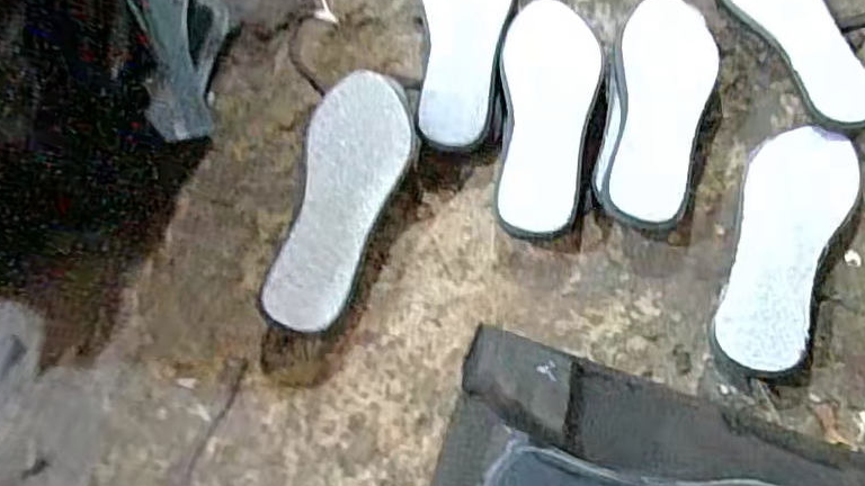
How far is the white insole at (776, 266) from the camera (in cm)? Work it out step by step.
Edges: (820, 128), (742, 370)
Real size ≈ 21.0 cm
Size in pixels = √((820 − 742)² + (370 − 128)²) = 254 px
Focal length ≈ 680 px
Distance = focal length × real size / size in pixels = 680 × 21.0 / 254 = 56.2 cm
